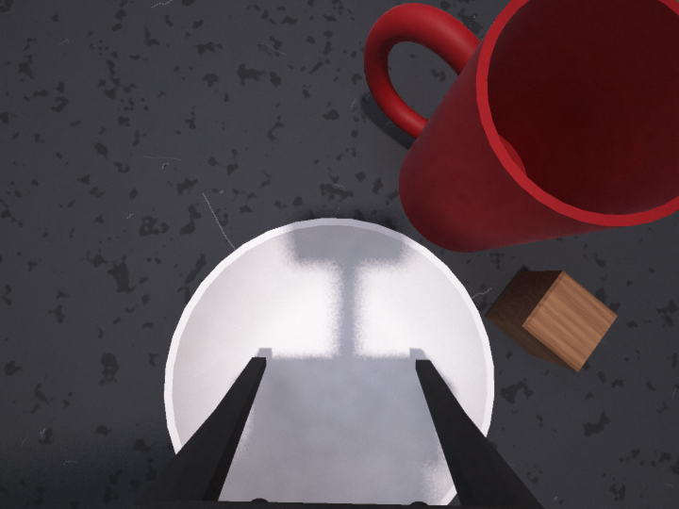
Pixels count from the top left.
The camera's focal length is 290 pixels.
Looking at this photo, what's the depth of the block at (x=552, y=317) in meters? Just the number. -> 0.123
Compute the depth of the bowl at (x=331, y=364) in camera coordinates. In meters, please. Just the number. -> 0.143
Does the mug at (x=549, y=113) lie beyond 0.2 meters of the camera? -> no
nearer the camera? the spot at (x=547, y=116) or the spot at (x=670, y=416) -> spot at (x=547, y=116)
